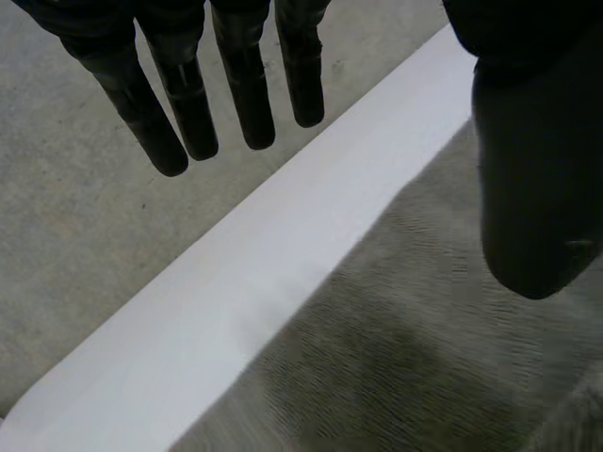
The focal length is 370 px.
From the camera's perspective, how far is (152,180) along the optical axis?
1.901ft

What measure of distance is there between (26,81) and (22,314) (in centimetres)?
32.7

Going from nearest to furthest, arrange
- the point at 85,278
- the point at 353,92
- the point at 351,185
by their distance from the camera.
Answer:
the point at 351,185 → the point at 85,278 → the point at 353,92

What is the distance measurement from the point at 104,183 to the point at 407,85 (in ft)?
1.674

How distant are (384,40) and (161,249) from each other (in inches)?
22.59

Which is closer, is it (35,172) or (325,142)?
(35,172)

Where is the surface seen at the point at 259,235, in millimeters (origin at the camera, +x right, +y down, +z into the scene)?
(-58, 9, 502)

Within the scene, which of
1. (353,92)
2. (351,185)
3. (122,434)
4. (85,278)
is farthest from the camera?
(353,92)

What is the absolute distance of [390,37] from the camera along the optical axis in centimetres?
72.3

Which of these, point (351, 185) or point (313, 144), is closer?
point (351, 185)

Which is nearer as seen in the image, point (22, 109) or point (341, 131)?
point (22, 109)

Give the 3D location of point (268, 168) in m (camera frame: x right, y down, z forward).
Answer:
(-0.061, -0.109, 0.661)

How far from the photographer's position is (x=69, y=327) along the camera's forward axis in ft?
1.865

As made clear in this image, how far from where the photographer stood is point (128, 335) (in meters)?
0.503

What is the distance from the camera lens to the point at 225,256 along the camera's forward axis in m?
0.519

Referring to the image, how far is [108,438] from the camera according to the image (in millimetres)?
345

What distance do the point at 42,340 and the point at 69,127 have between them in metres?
0.322

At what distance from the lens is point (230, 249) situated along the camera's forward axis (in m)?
0.529

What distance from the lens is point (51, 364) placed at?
1.862ft

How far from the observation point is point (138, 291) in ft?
1.981

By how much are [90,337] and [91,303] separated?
53 mm

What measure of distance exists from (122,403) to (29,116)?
0.392m

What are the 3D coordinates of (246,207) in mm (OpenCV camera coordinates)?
(-93, -36, 614)
